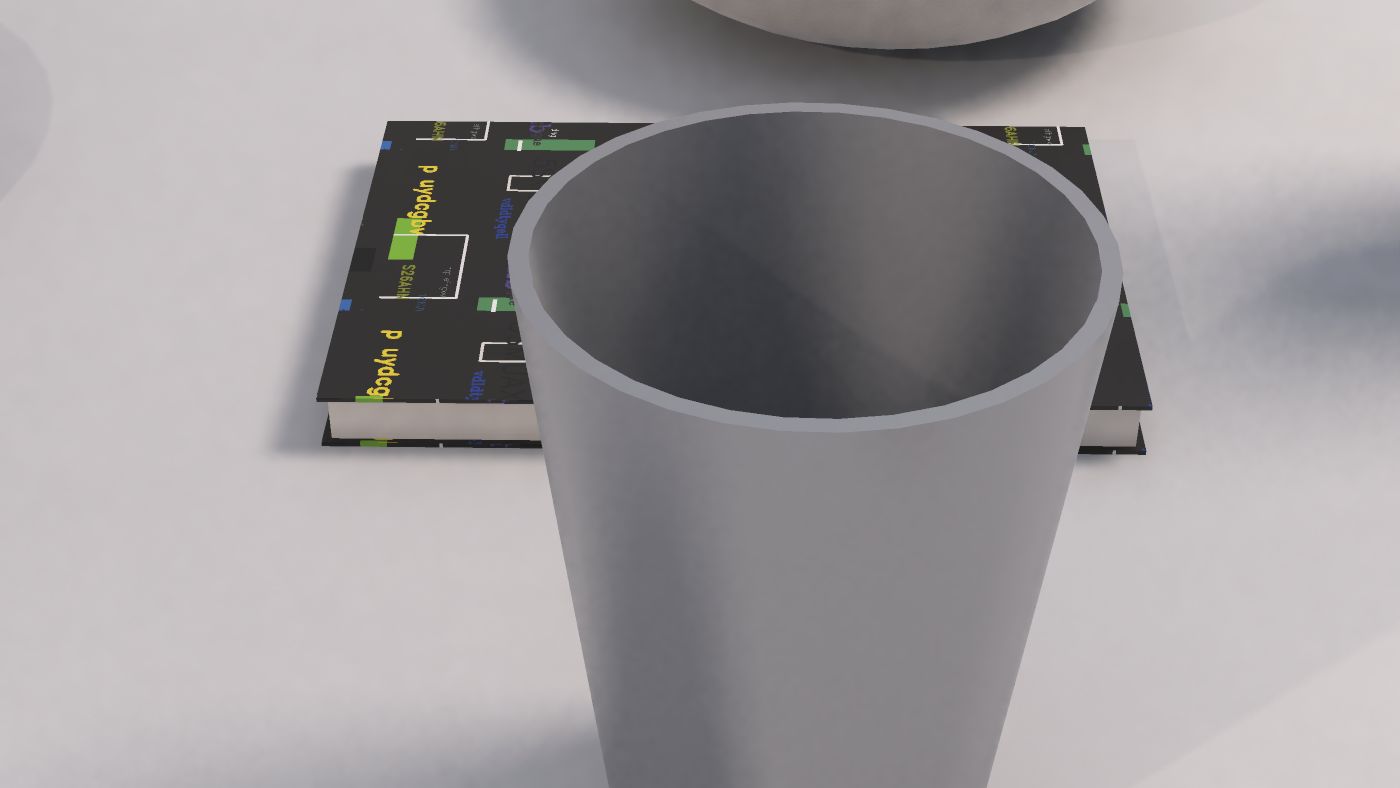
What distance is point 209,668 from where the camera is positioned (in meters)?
0.430

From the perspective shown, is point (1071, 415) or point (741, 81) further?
point (741, 81)

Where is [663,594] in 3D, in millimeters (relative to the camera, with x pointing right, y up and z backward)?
(-5, -28, -328)

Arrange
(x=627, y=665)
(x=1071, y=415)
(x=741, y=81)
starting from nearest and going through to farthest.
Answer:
(x=1071, y=415) < (x=627, y=665) < (x=741, y=81)

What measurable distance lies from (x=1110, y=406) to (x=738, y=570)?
179mm

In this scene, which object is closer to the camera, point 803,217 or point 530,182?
point 803,217

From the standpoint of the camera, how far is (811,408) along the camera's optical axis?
39.3 cm

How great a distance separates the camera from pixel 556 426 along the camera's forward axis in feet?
1.070

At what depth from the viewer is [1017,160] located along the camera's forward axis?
35.4 centimetres

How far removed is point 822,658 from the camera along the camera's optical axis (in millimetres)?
327

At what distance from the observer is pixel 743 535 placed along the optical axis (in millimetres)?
312

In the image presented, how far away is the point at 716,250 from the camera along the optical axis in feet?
1.233

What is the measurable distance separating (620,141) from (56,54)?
0.320 m

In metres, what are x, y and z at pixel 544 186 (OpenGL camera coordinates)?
(-0.023, 0.031, -0.348)

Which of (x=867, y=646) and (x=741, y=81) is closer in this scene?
(x=867, y=646)

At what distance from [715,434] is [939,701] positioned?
66 millimetres

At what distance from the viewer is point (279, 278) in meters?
0.538

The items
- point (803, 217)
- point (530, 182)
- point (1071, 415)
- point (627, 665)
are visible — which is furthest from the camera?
point (530, 182)

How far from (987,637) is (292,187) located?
287 millimetres

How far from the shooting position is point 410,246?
526mm

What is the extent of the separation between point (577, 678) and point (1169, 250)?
0.657ft

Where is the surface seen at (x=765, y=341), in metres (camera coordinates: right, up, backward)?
(0.011, 0.009, -0.386)

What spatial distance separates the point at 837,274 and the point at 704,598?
0.254ft
